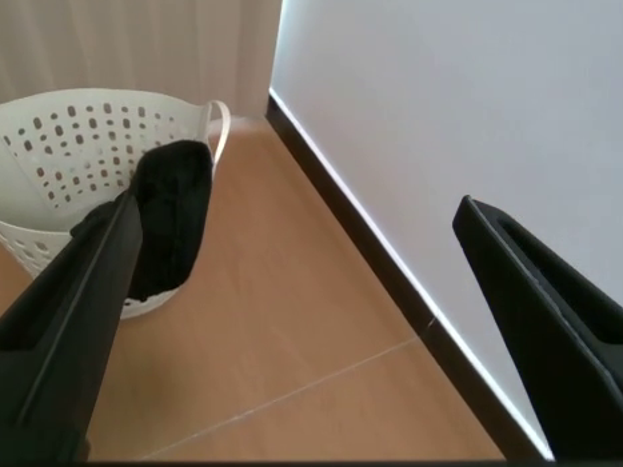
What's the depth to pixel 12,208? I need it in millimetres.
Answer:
approx. 762mm
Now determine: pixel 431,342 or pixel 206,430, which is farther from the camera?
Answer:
pixel 431,342
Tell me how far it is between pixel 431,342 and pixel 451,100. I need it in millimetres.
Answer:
approx. 491mm
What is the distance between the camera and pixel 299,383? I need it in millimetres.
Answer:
approx. 852mm
